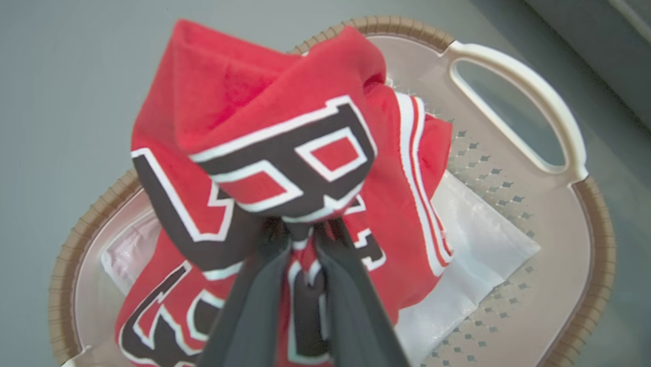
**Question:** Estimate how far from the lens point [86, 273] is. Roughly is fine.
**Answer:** I'd say 16 cm.

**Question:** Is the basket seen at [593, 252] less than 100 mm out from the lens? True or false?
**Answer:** false

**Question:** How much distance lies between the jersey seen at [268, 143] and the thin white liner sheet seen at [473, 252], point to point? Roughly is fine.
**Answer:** My estimate is 23 cm.

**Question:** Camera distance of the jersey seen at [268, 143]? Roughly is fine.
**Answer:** Its depth is about 7 cm.

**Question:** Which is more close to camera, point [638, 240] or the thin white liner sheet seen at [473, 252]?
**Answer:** The thin white liner sheet seen at [473, 252].

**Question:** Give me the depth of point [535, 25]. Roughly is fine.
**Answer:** 41 cm, roughly.

